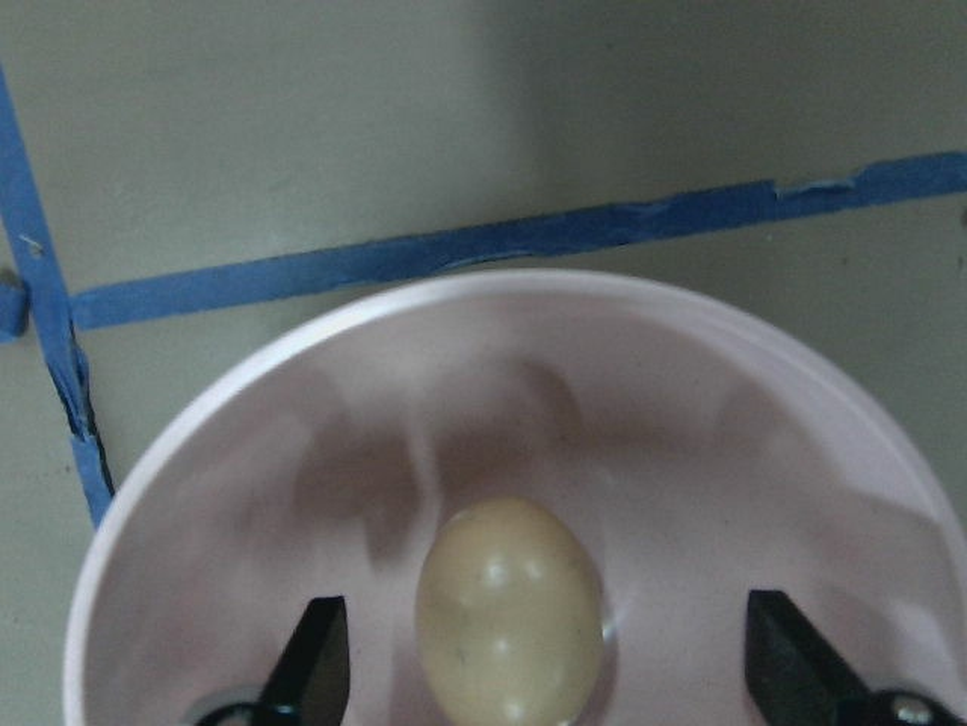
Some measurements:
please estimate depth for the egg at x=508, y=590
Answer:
about 6 inches
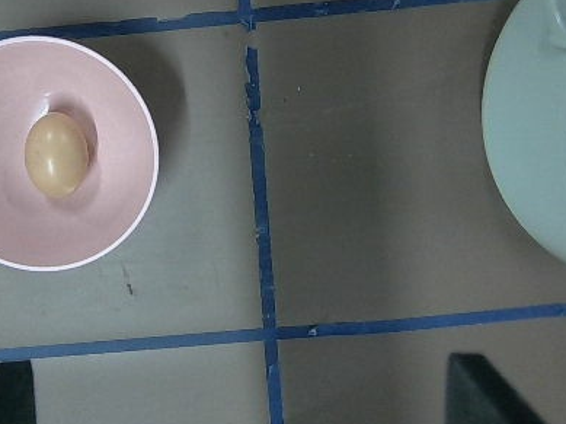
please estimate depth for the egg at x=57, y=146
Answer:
about 18 inches
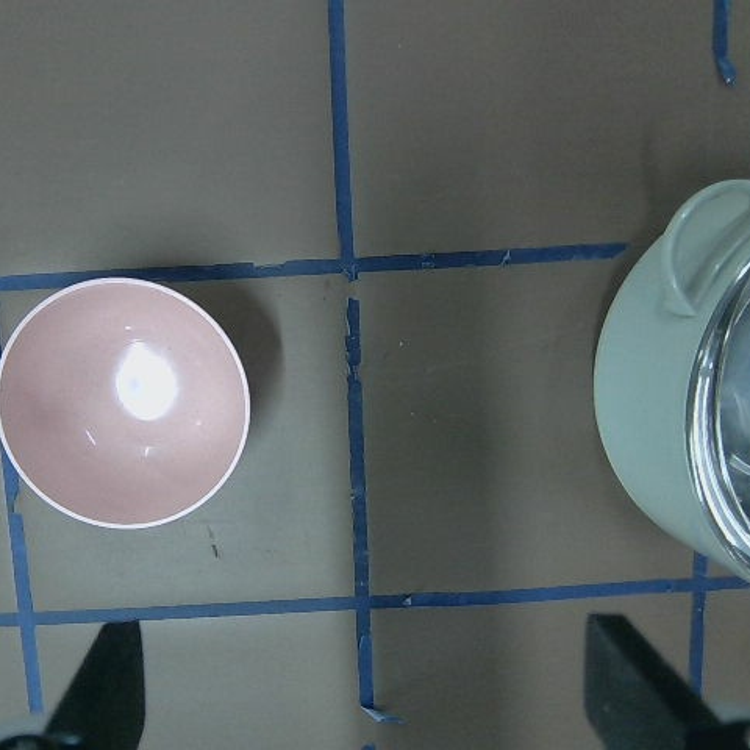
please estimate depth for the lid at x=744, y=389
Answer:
about 18 inches
